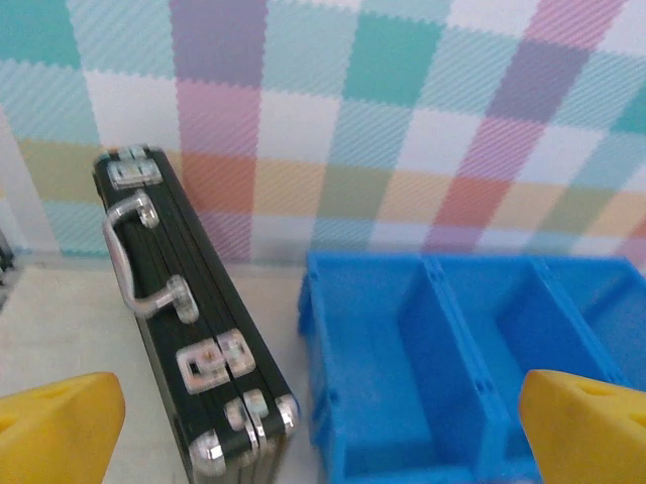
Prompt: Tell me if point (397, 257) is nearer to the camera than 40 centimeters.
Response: No

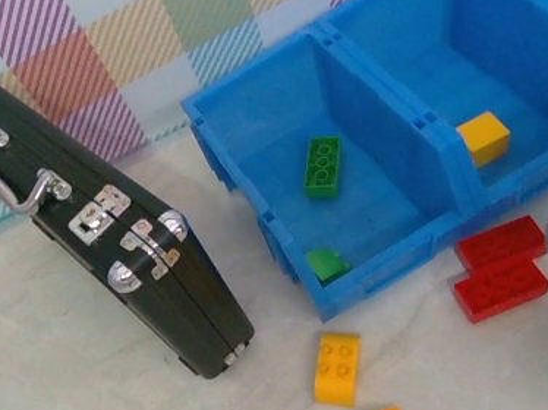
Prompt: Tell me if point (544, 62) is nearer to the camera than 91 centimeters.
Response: Yes

